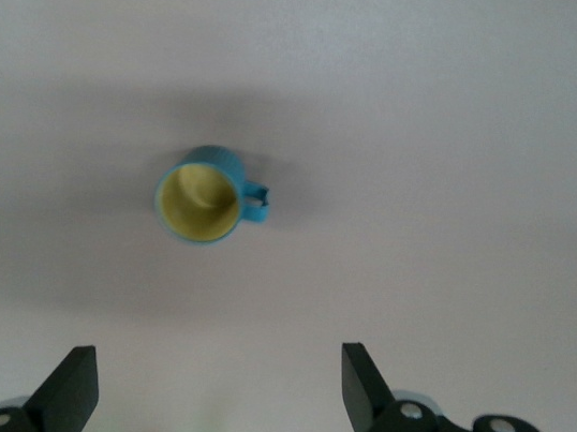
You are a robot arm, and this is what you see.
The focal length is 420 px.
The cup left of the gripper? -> yes
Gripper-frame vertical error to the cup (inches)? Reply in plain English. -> I'd say 1.1 inches up.
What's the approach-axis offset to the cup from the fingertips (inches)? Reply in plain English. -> Approximately 12.8 inches.
